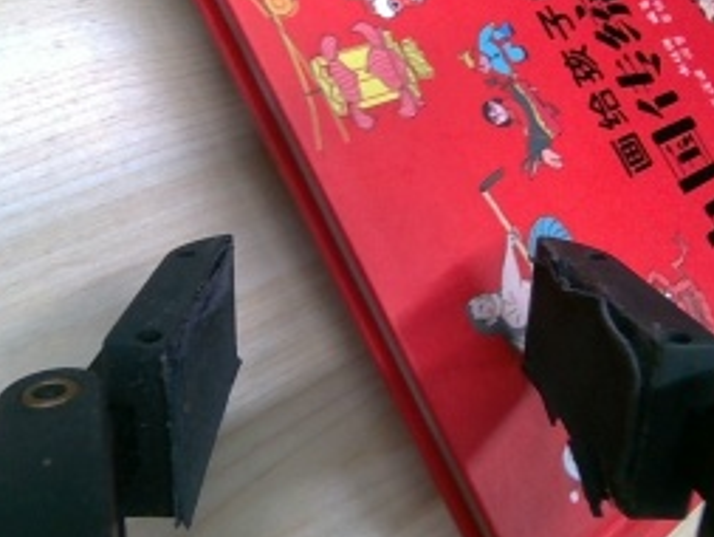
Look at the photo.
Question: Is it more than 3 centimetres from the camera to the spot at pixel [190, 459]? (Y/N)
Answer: Y.

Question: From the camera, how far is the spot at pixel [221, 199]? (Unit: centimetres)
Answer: 12.6 centimetres.

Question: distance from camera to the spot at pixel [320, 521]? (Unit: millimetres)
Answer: 116 millimetres.

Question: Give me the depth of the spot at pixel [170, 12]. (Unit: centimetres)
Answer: 13.4 centimetres.

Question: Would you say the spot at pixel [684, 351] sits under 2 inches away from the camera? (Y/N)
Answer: N.

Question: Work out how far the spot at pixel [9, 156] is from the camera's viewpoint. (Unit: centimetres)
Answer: 11.2 centimetres.

